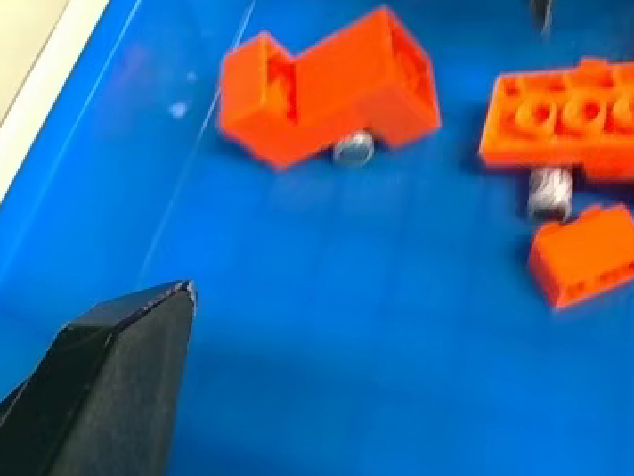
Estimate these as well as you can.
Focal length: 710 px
distance camera the spot at pixel (x=89, y=59)
A rough figure will do. Tell me briefly.
That's 8 inches.
Distance of the spot at pixel (x=522, y=414) from the lens? A rough figure will do. Tell me briefly.
Estimated at 7 inches.
From the camera's point of view, which is nearer: the spot at pixel (x=268, y=50) or the spot at pixel (x=332, y=13)? Tell me briefly.
The spot at pixel (x=268, y=50).
distance camera the spot at pixel (x=234, y=109)
A rough figure will do. Tell me briefly.
That's 9 inches.
